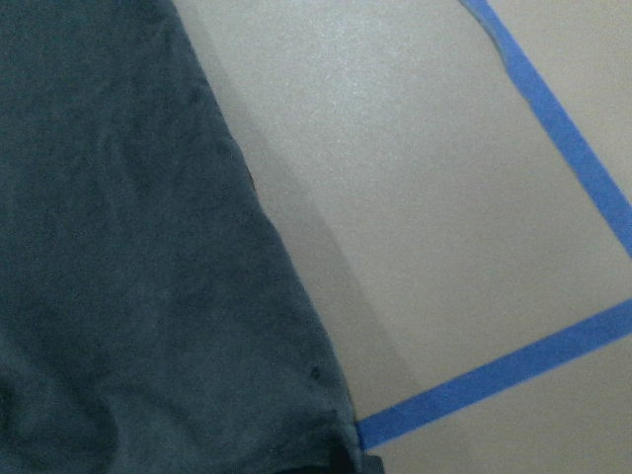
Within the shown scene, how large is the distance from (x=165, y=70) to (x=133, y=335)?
0.121 m

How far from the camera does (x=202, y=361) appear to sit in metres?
0.175

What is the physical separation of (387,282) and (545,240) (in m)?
0.059

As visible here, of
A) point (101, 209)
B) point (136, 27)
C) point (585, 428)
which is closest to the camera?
point (585, 428)

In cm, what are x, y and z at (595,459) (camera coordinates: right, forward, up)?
(8.9, 14.5, -7.2)

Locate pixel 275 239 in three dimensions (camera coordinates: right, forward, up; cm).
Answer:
(-1.7, 18.3, -0.2)

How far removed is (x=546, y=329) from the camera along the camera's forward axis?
15.8 cm

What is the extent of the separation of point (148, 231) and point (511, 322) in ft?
0.484

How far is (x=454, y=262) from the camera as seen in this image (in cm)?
16.9

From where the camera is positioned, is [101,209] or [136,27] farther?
[136,27]

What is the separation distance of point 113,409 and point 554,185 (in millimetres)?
187

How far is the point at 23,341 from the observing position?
0.623ft

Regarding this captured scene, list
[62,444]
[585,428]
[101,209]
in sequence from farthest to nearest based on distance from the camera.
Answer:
[101,209]
[62,444]
[585,428]

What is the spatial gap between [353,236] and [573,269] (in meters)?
0.079

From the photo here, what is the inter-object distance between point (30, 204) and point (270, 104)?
12.0 centimetres

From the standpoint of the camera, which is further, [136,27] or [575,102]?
[136,27]

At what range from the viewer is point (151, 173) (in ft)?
0.661

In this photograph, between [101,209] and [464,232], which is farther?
[101,209]

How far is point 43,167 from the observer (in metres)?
0.214

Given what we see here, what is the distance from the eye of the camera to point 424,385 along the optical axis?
6.34 inches

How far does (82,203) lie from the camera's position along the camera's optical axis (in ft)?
0.672

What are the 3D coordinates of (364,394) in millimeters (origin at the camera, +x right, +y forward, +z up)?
(17, 164, -57)

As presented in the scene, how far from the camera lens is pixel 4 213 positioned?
0.211 metres
